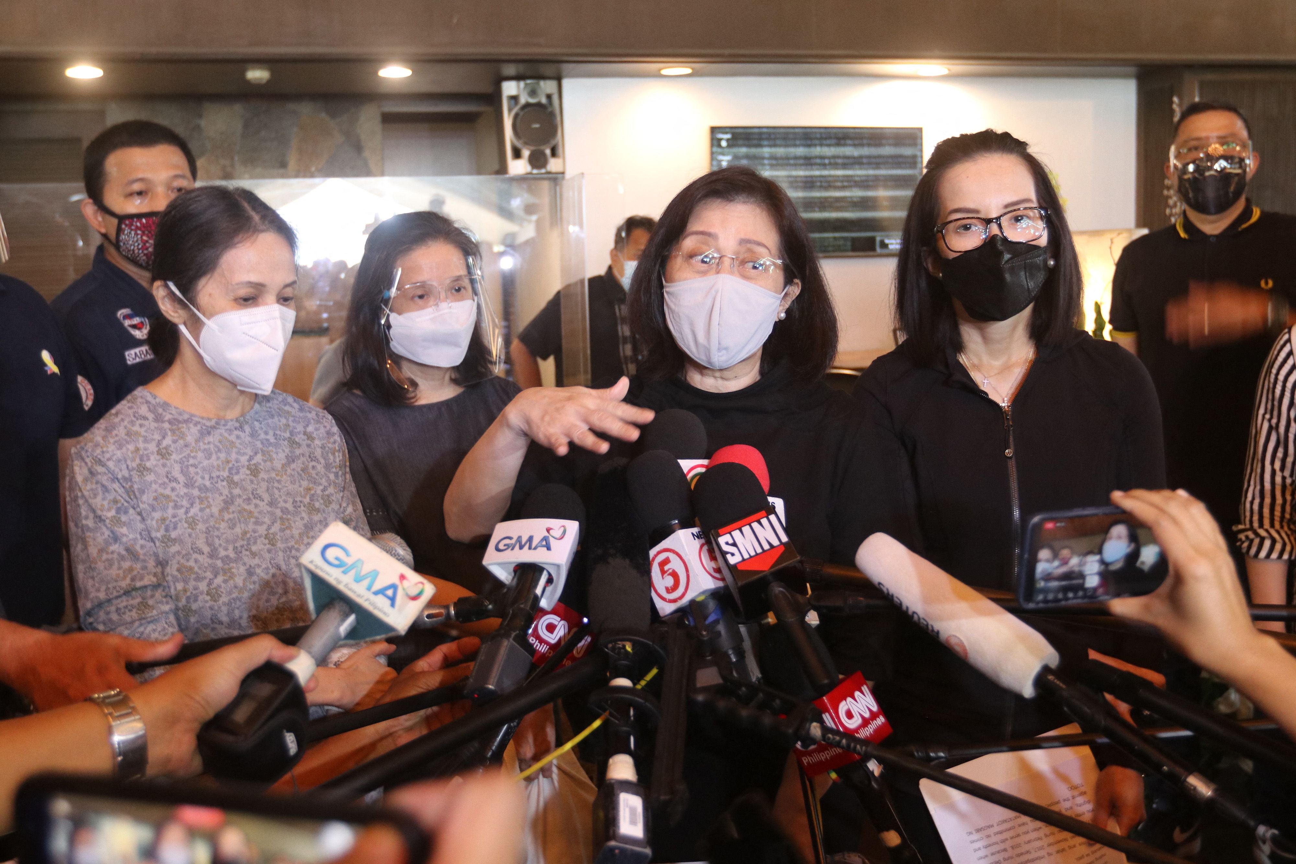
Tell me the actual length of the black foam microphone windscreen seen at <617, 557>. 14.9 cm
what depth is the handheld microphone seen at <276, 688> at 95.9 cm
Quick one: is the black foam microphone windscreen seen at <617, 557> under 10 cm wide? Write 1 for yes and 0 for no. 1
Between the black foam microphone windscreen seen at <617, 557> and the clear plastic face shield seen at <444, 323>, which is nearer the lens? the black foam microphone windscreen
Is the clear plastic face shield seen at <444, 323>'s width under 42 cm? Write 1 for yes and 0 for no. 1
